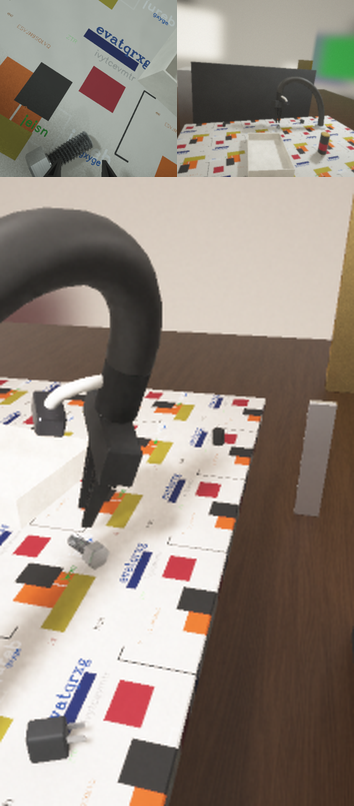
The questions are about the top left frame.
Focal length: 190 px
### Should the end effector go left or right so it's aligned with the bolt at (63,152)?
Left.

